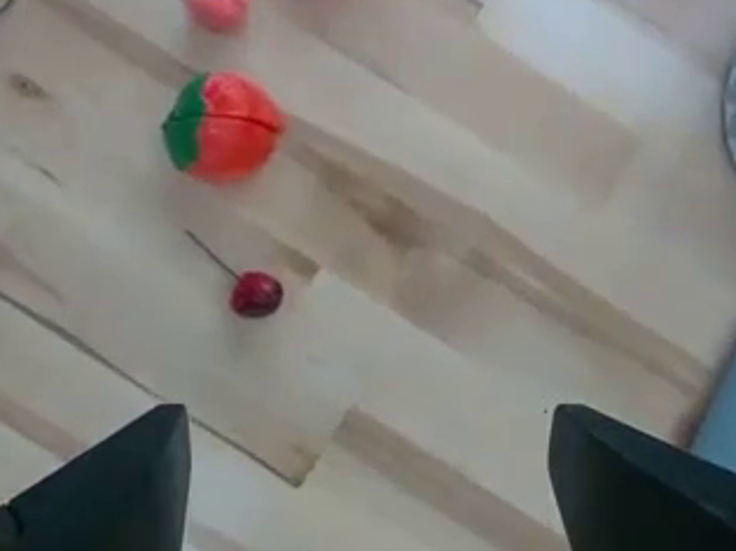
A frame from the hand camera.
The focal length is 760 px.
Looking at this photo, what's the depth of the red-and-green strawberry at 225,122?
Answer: 302 mm
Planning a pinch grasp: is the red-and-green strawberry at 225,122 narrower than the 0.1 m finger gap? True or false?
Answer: True
